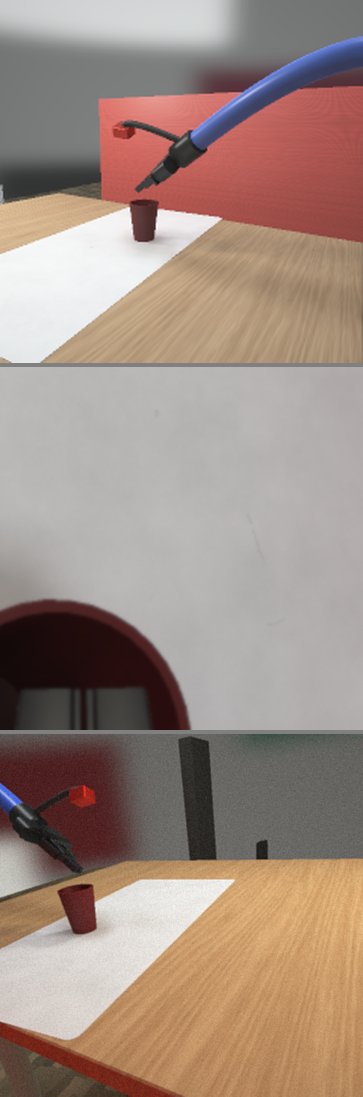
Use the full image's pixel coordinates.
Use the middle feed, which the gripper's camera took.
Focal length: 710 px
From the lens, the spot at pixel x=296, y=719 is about thirty centimetres away.
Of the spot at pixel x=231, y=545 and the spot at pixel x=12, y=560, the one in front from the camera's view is the spot at pixel x=12, y=560.
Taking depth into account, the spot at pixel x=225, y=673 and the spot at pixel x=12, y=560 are ten centimetres apart.
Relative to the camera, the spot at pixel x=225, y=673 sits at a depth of twenty-nine centimetres.
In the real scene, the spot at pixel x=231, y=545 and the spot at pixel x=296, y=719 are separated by eight centimetres, point to point.
